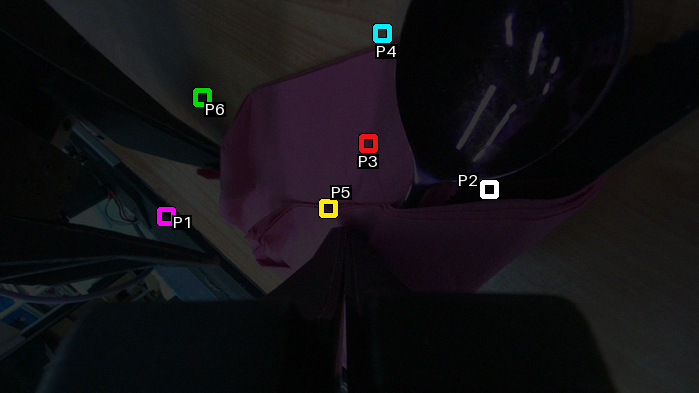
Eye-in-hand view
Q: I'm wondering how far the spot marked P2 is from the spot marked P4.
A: About 4.7 centimeters.
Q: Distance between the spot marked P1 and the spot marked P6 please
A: About 26.5 centimeters.
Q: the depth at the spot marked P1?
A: About 39.1 centimeters.
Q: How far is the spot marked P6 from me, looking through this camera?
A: About 17.1 centimeters.
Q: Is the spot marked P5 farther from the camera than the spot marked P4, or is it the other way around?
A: The spot marked P5.
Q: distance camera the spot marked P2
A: About 8.8 centimeters.
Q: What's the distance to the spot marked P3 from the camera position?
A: About 11.0 centimeters.
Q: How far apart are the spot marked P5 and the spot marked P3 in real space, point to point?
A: About 4.1 centimeters.
